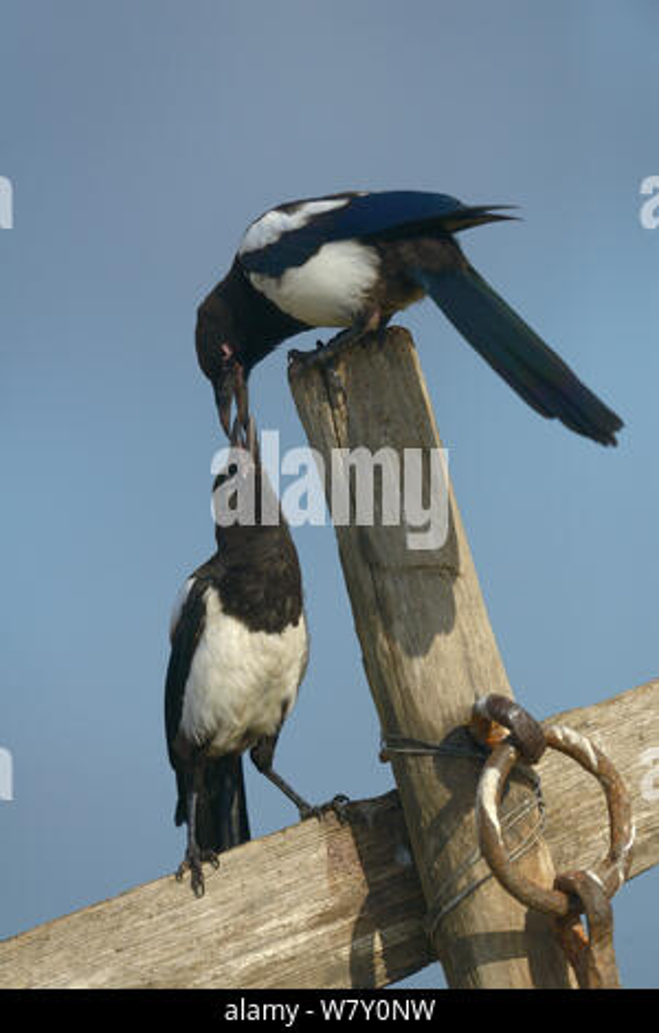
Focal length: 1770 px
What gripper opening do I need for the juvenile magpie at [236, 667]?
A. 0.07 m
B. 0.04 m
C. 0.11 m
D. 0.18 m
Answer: C. 0.11 m
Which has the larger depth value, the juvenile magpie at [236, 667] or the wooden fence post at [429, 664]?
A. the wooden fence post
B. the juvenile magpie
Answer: B. the juvenile magpie
